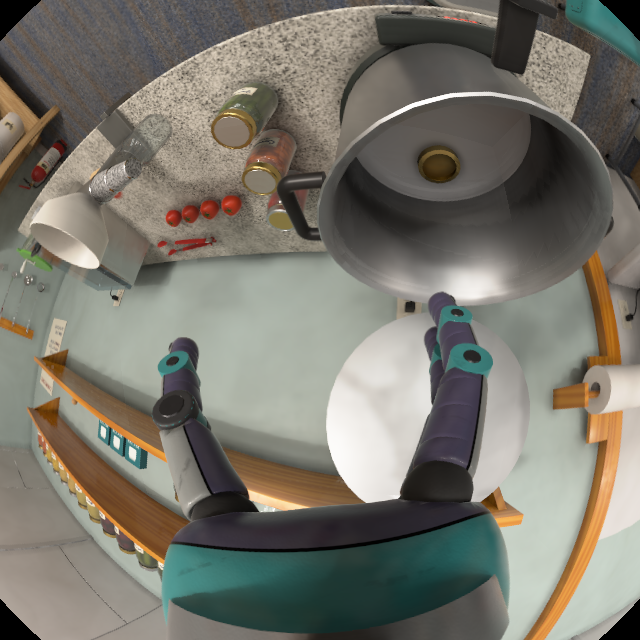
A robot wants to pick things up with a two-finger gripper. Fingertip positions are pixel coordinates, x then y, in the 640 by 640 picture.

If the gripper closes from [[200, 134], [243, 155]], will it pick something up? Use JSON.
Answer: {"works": false, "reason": "misses"}

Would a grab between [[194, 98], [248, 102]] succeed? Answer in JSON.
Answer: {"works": false, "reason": "finger_hits_object"}

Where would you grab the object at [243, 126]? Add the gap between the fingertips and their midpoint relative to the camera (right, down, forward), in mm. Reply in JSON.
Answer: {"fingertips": [[216, 106], [263, 135]], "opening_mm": 90, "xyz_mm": [-120, -299, 289]}

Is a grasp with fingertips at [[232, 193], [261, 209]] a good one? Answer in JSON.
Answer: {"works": false, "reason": "slips"}

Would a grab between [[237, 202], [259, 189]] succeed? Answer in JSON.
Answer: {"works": false, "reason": "finger_hits_object"}

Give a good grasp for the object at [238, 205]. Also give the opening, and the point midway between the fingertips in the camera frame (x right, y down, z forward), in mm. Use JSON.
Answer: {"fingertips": [[220, 195], [245, 205]], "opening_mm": 73, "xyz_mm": [-225, -307, 584]}

